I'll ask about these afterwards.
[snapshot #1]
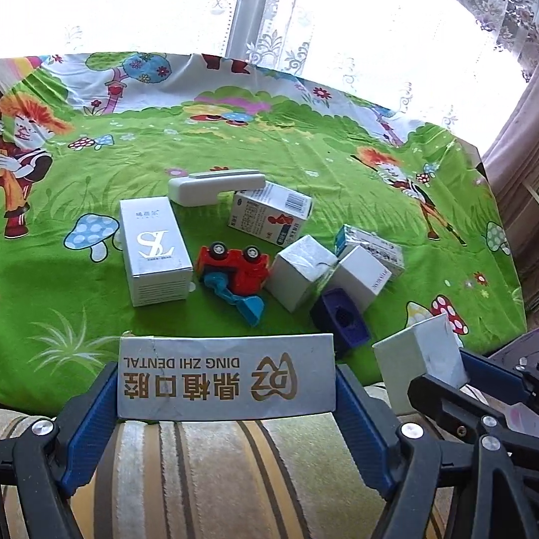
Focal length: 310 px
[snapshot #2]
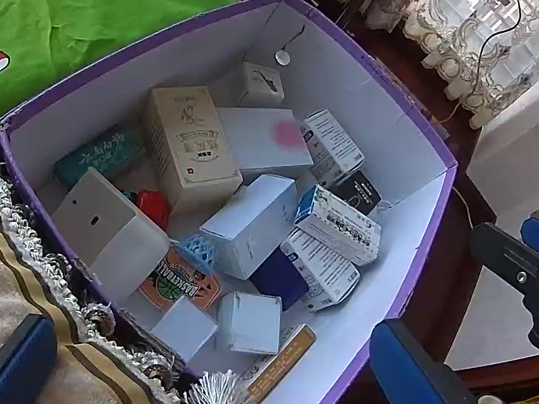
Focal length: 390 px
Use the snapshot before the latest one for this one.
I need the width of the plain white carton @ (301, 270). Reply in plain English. Somewhere near 3.6cm.
